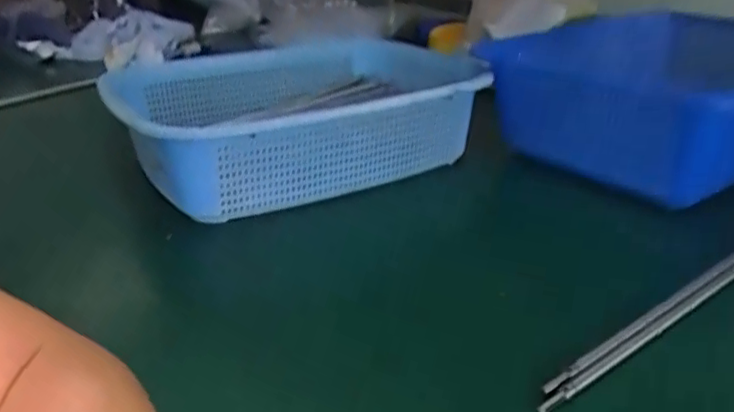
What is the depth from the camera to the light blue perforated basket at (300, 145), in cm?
60.9
